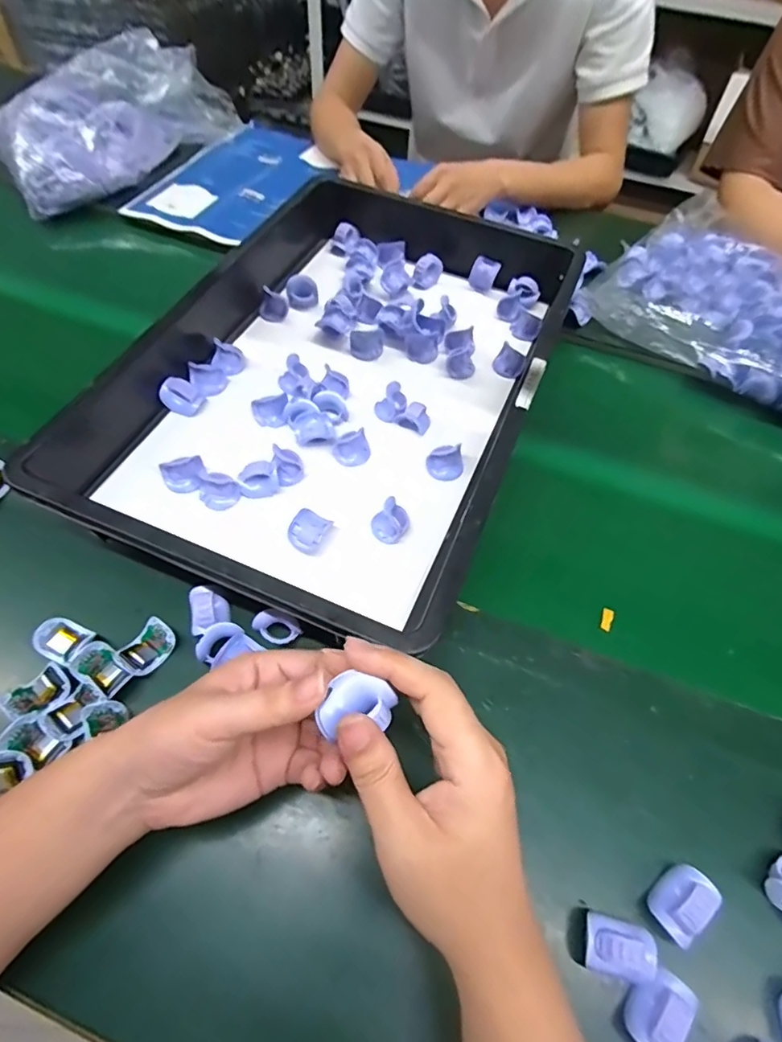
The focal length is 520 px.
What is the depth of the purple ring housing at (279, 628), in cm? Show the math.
Edge pixels: (254, 616), (297, 638)
True size ≈ 3.8 cm
Size in the image = √((297 - 254)² + (638 - 616)²) = 48 px
Distance from the camera = focal length · true size / size in the image = 520 · 3.8 / 48 = 41.2 cm
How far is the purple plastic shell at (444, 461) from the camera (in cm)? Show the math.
Edge pixels: (425, 463), (463, 463)
True size ≈ 3.7 cm
Size in the image = 463 - 425 = 38 px
Distance from the camera = focal length · true size / size in the image = 520 · 3.7 / 38 = 50.6 cm
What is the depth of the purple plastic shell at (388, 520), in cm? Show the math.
Edge pixels: (402, 507), (378, 540)
True size ≈ 3.7 cm
Size in the image = √((402 - 378)² + (540 - 507)²) = 41 px
Distance from the camera = focal length · true size / size in the image = 520 · 3.7 / 41 = 46.9 cm
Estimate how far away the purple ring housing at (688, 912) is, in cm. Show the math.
Edge pixels: (658, 878), (707, 927)
True size ≈ 4.4 cm
Size in the image = √((707 - 658)² + (927 - 878)²) = 69 px
Distance from the camera = focal length · true size / size in the image = 520 · 4.4 / 69 = 33.2 cm
